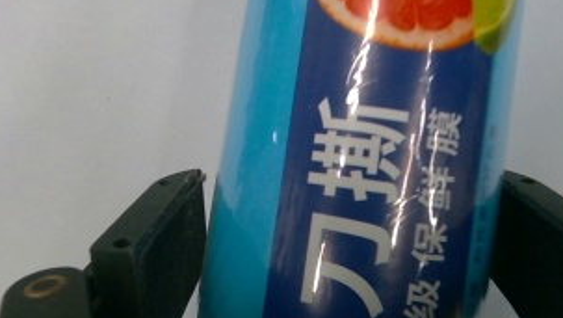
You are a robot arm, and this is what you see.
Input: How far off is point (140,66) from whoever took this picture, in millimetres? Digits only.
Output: 131
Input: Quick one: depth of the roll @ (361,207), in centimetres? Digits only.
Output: 5.9
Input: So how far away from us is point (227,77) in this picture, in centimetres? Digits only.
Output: 12.6
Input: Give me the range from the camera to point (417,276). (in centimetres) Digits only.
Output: 5.9
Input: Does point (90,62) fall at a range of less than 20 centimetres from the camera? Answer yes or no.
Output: yes
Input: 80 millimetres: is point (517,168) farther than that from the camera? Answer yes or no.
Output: yes
